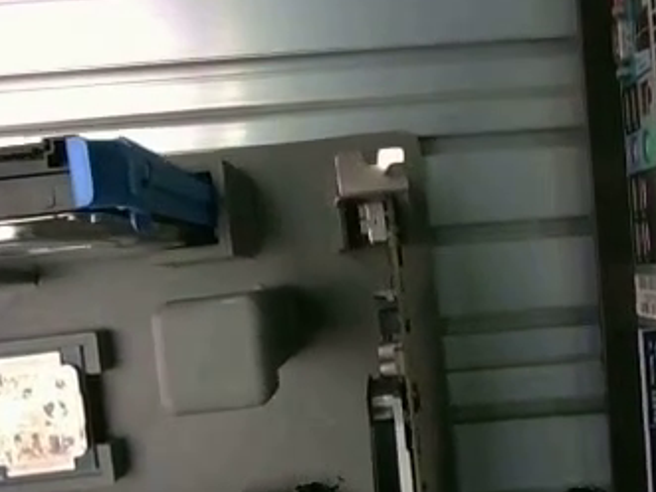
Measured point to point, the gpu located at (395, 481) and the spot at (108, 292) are 0.155 m apart.
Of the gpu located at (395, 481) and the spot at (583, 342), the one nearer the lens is the gpu located at (395, 481).
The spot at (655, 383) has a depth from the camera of 0.314 m.
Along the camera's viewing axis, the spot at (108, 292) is 0.344 m out.
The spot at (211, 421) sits 0.340 m from the camera.
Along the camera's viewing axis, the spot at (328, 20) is 0.346 m out.
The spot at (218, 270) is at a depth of 0.342 m.
